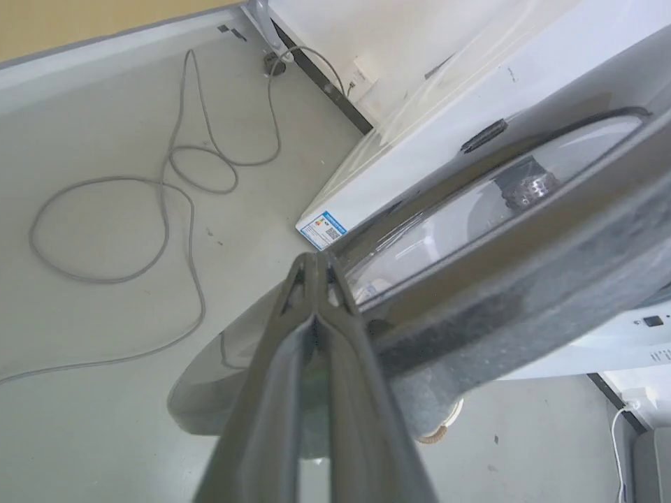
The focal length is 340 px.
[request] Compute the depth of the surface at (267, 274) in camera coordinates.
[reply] Roughly 29.1 inches from the viewpoint.
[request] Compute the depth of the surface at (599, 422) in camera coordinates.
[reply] Roughly 52.1 inches from the viewpoint.
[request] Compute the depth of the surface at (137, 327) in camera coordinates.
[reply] Roughly 21.8 inches from the viewpoint.
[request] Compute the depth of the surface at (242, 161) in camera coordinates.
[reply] Roughly 31.8 inches from the viewpoint.
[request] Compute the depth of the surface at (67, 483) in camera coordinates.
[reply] Roughly 16.8 inches from the viewpoint.
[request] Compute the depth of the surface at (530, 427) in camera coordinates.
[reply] Roughly 41.8 inches from the viewpoint.
